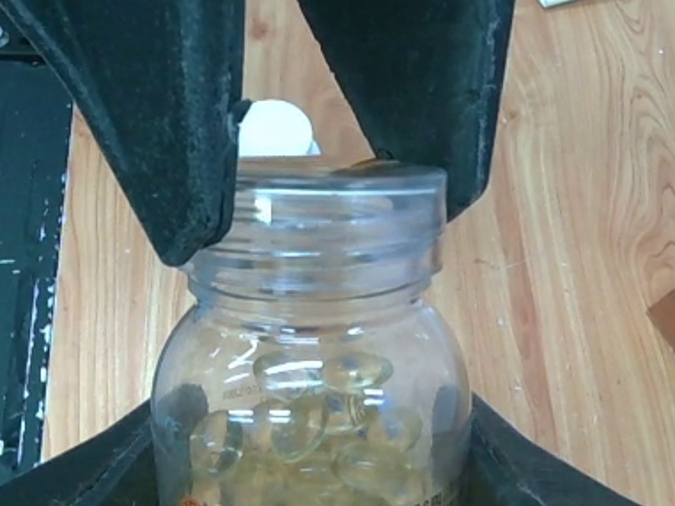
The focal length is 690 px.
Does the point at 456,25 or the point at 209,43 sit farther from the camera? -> point at 456,25
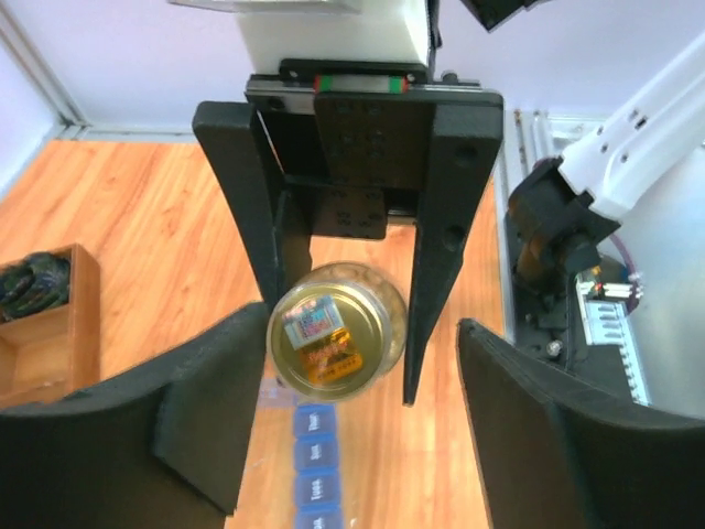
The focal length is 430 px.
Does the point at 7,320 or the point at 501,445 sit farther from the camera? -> point at 7,320
